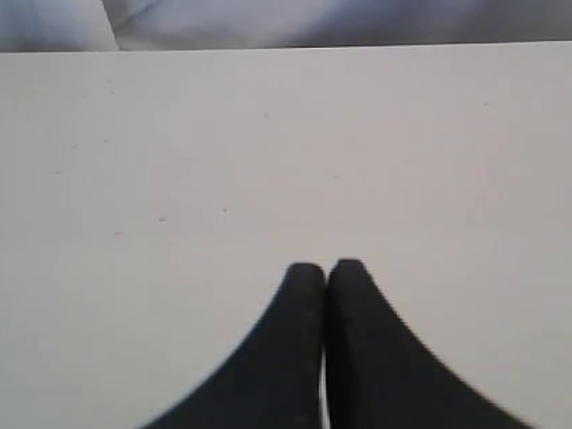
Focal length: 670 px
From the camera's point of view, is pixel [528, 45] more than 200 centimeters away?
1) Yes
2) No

2) No

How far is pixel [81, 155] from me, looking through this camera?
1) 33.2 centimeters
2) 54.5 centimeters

2) 54.5 centimeters

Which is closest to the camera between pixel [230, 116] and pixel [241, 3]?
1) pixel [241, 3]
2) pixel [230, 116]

2) pixel [230, 116]

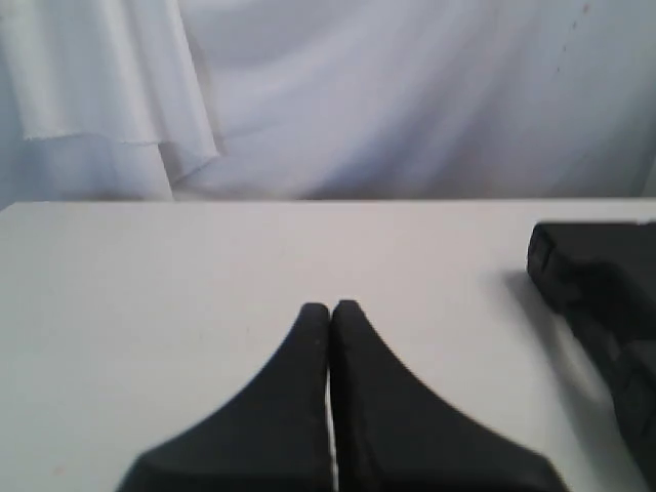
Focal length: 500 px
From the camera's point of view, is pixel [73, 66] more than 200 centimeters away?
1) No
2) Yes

1) No

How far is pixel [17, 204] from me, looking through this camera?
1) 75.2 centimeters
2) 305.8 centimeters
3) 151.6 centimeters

1) 75.2 centimeters

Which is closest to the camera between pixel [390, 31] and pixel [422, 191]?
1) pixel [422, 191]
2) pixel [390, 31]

2) pixel [390, 31]

